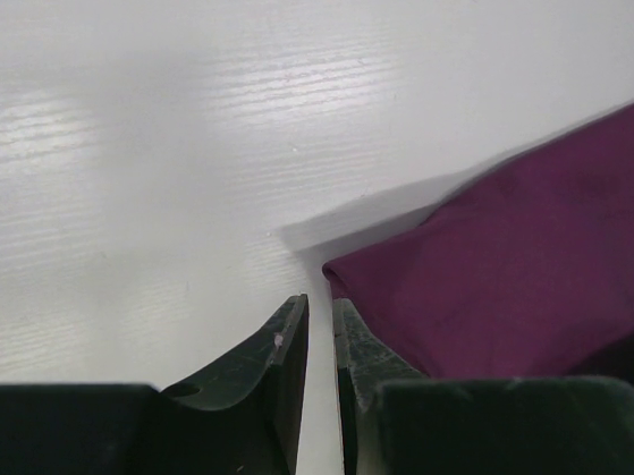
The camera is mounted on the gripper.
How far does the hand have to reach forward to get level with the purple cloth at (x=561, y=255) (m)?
0.140

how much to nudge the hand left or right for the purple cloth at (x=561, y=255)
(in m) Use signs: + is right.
+0.187

